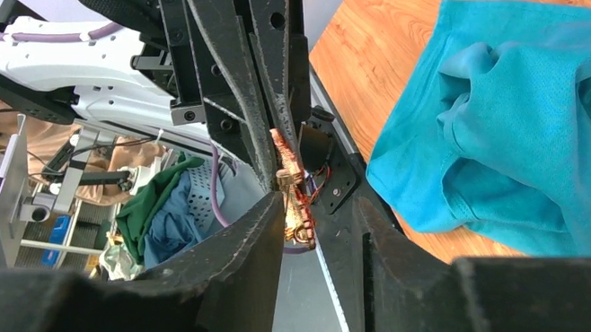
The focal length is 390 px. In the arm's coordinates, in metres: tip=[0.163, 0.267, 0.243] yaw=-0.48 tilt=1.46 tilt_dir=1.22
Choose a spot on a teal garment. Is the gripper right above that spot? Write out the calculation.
Teal garment: pixel (554, 115)
Spot straight below the gripper: (576, 281)
Offset right in the image ≈ 0.057 m, ignoring height (the point only appears left of the landing spot because of the viewpoint)
Offset up in the image ≈ 0.059 m
Image right, in the arm's axes = (cos(yaw), sin(yaw)) = (cos(-0.48), sin(-0.48)) = (0.887, -0.462)
Image up, in the arm's axes = (-sin(yaw), cos(yaw)) = (0.462, 0.887)
Move = offset right × image right + offset up × image up = 0.057 × (0.887, -0.462) + 0.059 × (0.462, 0.887) = (0.078, 0.026) m
Target = tip + move = (0.163, 0.267) + (0.078, 0.026) = (0.241, 0.293) m
Distance to move = √(0.078² + 0.026²) = 0.082 m
Lined up (within 0.02 m)? 0.082 ≥ 0.02, so no
